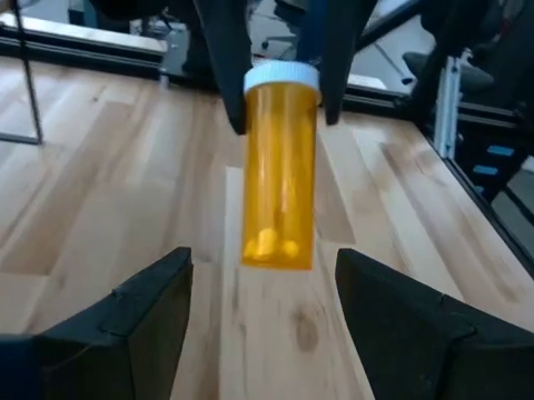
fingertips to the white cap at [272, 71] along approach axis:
3.6cm.
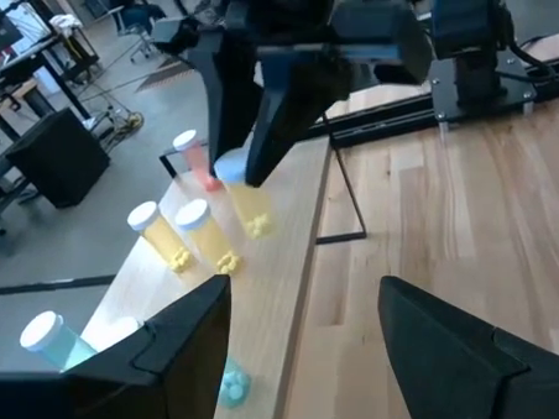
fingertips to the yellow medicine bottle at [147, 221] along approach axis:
19.7cm.
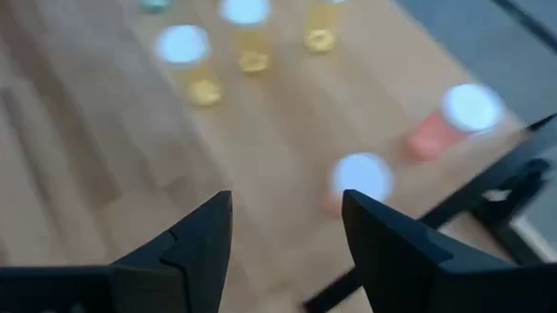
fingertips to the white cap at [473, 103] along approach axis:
5.5cm.
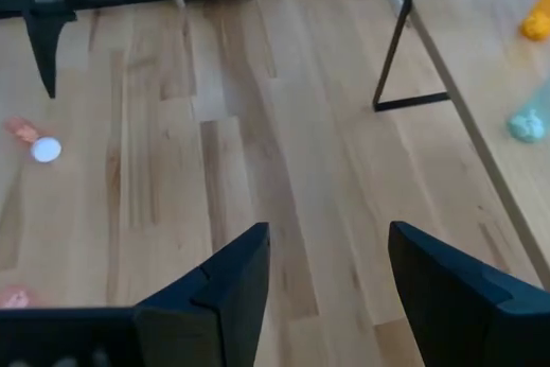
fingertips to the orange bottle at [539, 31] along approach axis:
18.1cm.
